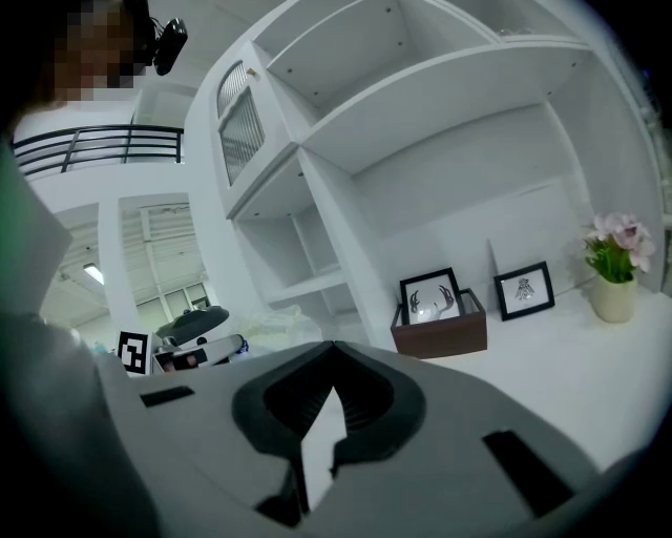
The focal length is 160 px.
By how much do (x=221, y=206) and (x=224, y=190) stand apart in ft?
2.369

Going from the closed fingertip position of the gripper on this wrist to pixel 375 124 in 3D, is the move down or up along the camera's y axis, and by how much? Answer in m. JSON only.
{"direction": "up", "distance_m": 0.325}

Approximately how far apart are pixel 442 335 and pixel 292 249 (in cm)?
49.4

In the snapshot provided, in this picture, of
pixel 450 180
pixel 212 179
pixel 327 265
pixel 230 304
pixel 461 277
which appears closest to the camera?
pixel 450 180

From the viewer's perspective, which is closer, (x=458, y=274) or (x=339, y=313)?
(x=458, y=274)

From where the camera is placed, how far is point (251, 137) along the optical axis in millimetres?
279

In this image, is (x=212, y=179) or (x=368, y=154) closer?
(x=368, y=154)

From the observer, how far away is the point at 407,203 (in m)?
0.402

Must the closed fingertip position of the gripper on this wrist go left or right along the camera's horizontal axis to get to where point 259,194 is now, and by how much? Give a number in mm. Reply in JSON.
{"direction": "left", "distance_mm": 170}

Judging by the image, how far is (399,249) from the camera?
1.453ft

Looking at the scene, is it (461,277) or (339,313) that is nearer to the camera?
(461,277)

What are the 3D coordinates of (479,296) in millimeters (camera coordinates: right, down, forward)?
(395, 85, 351)

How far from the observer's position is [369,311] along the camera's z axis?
27.1cm

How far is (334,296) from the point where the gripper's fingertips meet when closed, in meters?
0.488

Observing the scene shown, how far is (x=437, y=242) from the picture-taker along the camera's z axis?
1.272ft

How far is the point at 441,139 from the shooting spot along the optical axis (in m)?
0.309

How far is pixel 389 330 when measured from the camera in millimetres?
329

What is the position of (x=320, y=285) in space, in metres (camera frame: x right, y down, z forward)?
(-0.031, 0.036, 0.300)

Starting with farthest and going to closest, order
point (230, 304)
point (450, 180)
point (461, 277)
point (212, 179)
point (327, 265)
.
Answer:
point (230, 304) > point (212, 179) > point (327, 265) > point (461, 277) > point (450, 180)

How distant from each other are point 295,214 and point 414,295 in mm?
472

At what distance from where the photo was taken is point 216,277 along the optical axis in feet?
3.927

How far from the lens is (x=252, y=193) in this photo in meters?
0.329

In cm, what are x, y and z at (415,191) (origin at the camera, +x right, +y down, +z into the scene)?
(21.3, -20.4, 38.5)

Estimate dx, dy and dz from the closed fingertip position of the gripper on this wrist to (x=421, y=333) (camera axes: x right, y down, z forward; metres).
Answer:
(0.185, 0.089, 0.191)

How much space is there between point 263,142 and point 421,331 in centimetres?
51.9

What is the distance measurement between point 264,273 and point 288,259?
4.25 inches

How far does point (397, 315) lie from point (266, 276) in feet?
1.208
